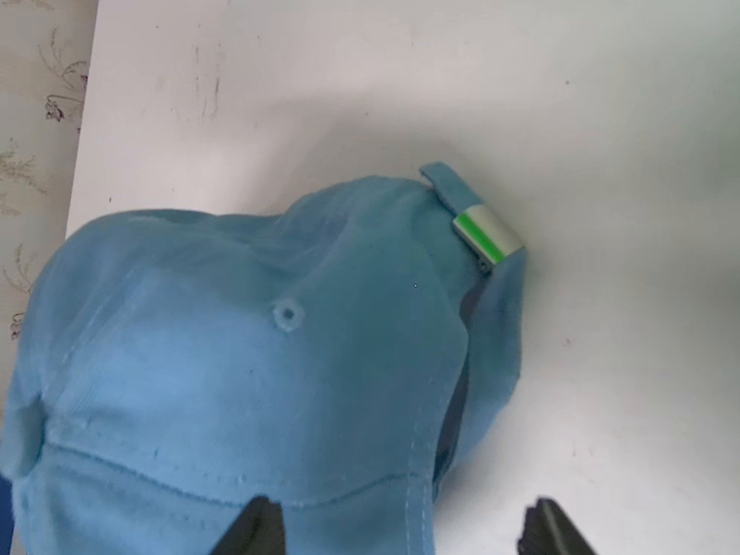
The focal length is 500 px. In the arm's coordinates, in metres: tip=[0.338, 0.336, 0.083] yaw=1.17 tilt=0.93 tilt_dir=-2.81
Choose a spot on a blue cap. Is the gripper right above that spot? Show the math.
Blue cap: pixel (290, 356)
Going straight down, the gripper lands at: (566, 455)
Gap right in the picture ≈ -0.030 m
Gap up in the picture ≈ 0.028 m
Picture right, in the arm's axes = (cos(yaw), sin(yaw)) = (cos(1.17), sin(1.17)) = (0.390, 0.921)
Picture up, in the arm's axes = (-sin(yaw), cos(yaw)) = (-0.921, 0.390)
Move = gap right * picture right + gap up * picture up = -0.030 * (0.390, 0.921) + 0.028 * (-0.921, 0.390) = (-0.037, -0.017) m
Goal = tip + move = (0.338, 0.336) + (-0.037, -0.017) = (0.301, 0.319) m
Length of the move = sqrt((-0.037)^2 + (-0.017)^2) = 0.041 m
Lined up (within 0.02 m)? 0.041 >= 0.02, so no
